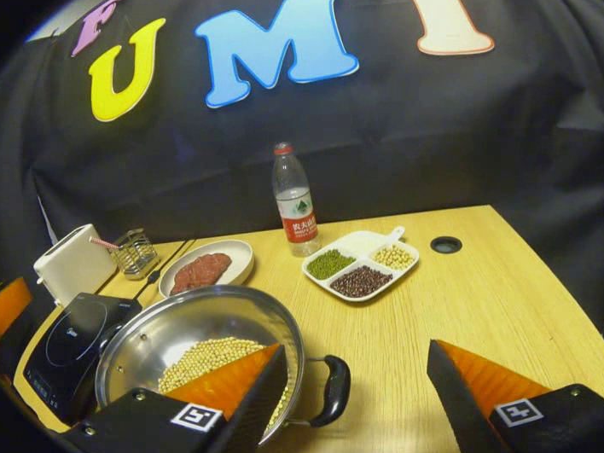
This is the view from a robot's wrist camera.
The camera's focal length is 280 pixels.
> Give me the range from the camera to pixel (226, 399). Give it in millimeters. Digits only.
88
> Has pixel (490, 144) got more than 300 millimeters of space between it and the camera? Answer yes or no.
Yes
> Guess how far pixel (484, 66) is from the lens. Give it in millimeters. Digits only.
372
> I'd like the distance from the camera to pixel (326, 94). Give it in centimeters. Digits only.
50
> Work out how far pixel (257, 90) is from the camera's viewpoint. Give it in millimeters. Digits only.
526
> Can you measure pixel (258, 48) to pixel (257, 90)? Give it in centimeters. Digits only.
12
